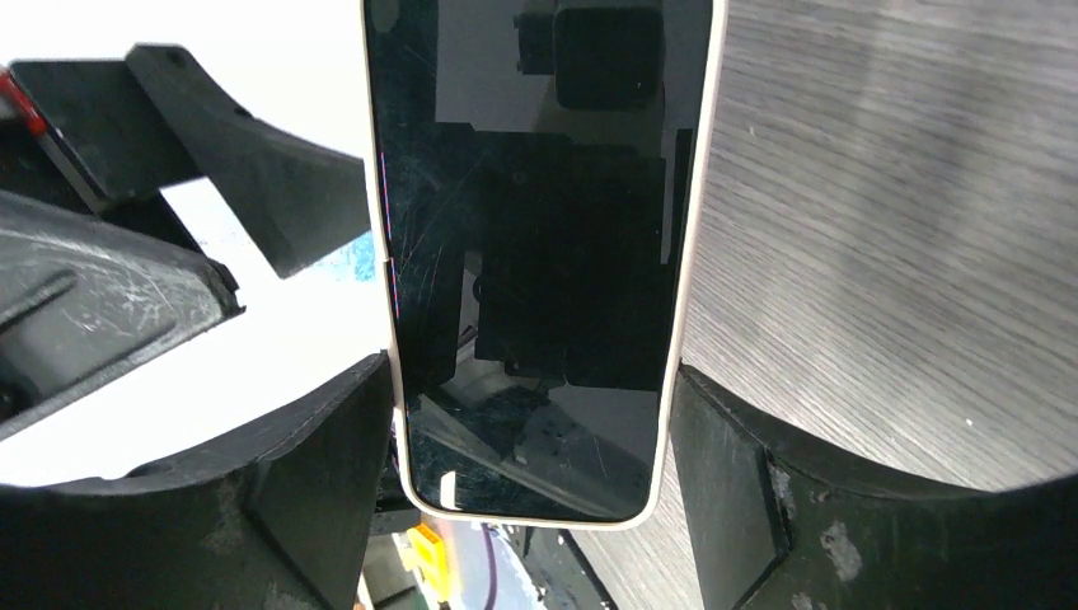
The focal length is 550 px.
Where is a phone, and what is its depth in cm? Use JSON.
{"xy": [544, 95], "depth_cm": 11.2}
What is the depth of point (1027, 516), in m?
0.04
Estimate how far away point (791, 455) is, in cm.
8.1
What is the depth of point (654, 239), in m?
0.12
